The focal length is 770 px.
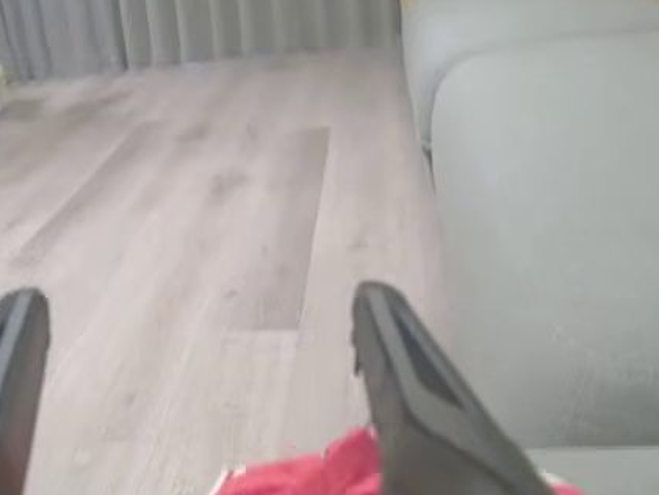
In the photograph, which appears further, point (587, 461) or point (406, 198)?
point (406, 198)

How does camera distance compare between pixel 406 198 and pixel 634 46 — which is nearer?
pixel 634 46

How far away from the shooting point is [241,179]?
210.3 centimetres

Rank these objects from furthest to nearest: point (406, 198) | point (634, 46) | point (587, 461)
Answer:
point (406, 198), point (634, 46), point (587, 461)

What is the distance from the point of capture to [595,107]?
1.140 m

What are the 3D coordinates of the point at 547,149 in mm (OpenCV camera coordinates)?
(271, -125, 1035)

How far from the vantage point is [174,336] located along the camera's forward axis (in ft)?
4.508

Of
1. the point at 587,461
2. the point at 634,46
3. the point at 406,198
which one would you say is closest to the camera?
the point at 587,461

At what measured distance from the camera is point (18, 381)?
86 mm

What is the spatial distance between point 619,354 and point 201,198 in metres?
1.478

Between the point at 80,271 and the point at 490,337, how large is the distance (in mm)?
1098

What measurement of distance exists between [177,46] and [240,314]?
8.695 feet

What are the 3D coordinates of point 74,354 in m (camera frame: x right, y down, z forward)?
(-0.462, 0.196, 1.338)

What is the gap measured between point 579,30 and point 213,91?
1784 mm

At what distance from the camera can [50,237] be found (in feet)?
6.076

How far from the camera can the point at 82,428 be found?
1148mm

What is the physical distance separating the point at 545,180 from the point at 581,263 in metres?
0.208

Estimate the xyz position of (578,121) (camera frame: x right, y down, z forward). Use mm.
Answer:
(327, -170, 1093)

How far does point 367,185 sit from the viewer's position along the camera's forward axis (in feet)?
6.456

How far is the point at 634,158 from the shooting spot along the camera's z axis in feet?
3.111

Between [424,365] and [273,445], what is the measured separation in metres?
1.026

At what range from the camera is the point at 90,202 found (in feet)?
6.763
